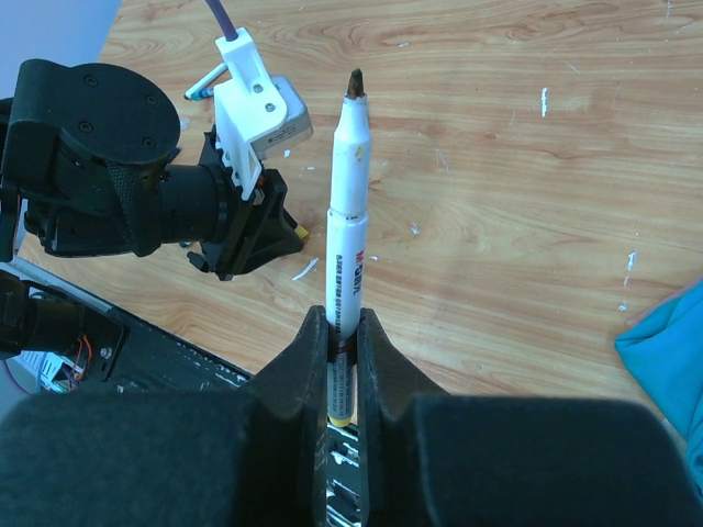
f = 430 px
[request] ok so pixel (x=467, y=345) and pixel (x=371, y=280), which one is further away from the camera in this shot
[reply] pixel (x=371, y=280)
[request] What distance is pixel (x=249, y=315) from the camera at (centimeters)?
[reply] 42.7
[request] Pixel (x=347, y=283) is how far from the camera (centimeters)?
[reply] 11.4
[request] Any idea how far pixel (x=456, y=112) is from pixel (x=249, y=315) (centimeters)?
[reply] 27.3
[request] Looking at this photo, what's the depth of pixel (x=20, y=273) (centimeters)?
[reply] 65.9
